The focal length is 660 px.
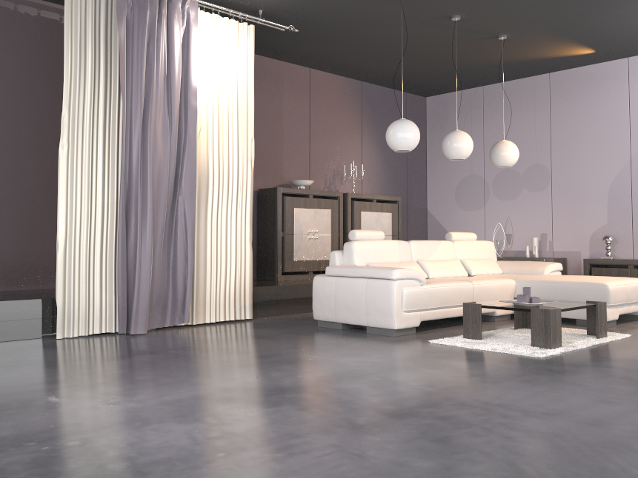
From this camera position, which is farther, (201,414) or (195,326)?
(195,326)

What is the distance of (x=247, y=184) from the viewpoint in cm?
624

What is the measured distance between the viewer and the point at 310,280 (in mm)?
7761

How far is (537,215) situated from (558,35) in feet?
8.43

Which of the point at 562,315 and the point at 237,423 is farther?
the point at 562,315

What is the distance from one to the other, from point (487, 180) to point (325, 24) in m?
3.81

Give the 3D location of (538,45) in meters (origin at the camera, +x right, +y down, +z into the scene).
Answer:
(2.51, -2.22, 7.47)

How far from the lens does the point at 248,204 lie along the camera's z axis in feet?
20.4

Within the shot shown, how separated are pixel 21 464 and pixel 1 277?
404 centimetres

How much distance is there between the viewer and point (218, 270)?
19.7ft

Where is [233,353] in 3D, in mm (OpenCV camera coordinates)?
(-566, 757, 4379)

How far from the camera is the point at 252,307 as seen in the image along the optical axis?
6.26 meters

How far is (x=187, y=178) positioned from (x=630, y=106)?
5552mm

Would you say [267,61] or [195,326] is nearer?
[195,326]

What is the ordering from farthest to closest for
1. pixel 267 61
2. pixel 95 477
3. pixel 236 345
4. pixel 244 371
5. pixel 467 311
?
pixel 267 61
pixel 467 311
pixel 236 345
pixel 244 371
pixel 95 477

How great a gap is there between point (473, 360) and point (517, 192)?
536 cm

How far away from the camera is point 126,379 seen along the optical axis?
3507 mm

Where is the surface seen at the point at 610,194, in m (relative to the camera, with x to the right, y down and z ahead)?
(3.58, -0.55, 8.15)

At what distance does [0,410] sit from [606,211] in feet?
24.1

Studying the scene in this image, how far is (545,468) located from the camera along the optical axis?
2.19 m

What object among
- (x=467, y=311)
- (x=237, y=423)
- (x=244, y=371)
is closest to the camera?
(x=237, y=423)

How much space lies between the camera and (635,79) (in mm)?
7924

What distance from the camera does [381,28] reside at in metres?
6.84
